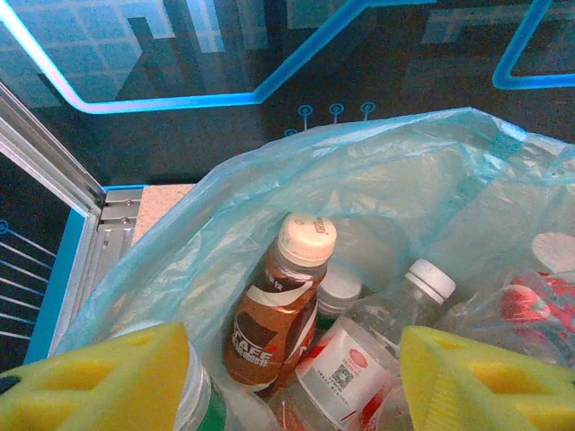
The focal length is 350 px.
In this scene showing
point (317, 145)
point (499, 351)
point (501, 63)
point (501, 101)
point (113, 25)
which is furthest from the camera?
point (501, 101)

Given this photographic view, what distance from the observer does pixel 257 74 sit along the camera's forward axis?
36.8cm

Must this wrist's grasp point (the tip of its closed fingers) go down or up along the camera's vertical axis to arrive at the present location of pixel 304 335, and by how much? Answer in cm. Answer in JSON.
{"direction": "down", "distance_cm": 4.6}

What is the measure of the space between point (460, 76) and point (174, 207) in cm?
35.4

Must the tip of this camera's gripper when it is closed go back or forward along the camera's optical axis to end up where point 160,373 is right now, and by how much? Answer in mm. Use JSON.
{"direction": "back", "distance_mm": 17}

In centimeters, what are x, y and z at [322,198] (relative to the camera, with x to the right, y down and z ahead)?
(1.8, -0.9, 18.5)

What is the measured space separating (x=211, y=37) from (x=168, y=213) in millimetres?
242

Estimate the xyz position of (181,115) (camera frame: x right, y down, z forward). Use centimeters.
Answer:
(-12.7, -11.9, 41.6)

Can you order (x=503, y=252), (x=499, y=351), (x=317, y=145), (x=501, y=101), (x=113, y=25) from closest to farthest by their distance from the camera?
(x=499, y=351), (x=317, y=145), (x=503, y=252), (x=113, y=25), (x=501, y=101)

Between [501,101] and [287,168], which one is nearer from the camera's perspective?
[287,168]

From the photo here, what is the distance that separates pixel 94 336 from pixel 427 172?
16.6 centimetres

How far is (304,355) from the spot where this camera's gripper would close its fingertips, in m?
0.173

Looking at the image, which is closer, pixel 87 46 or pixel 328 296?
pixel 328 296

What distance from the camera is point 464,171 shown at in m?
0.170

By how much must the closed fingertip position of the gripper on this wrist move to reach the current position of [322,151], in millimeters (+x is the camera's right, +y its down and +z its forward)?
(14, -62, 61)

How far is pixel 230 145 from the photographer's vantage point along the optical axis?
0.467 m

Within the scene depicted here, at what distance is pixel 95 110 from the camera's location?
40.5 centimetres

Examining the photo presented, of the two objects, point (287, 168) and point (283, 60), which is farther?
point (283, 60)

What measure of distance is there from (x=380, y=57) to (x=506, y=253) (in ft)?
0.789

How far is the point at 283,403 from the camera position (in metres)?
0.245

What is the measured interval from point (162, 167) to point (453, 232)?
0.417 metres

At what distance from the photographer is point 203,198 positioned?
0.154 m

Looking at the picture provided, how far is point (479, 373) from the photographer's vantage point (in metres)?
0.069

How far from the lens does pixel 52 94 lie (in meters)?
0.382

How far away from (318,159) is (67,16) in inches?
11.73

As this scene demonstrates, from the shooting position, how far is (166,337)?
8.0cm

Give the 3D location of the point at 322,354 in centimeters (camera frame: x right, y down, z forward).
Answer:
(2.5, 9.8, 24.6)
